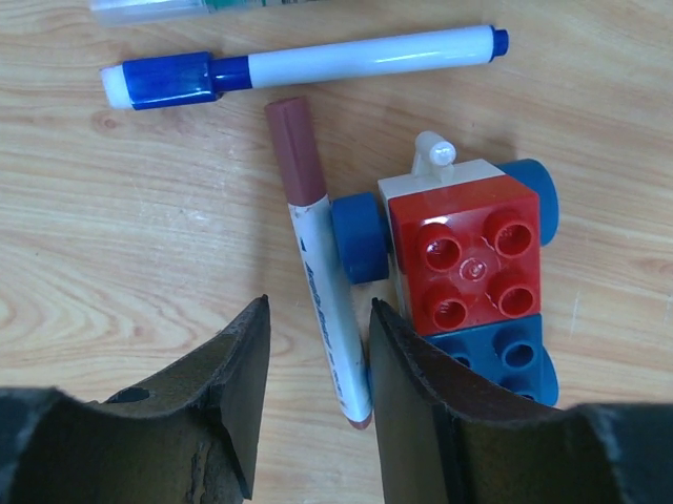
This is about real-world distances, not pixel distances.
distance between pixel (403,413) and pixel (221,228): 9 centimeters
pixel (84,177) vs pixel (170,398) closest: Pixel (170,398)
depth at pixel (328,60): 12 centimeters
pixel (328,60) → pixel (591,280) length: 12 centimeters
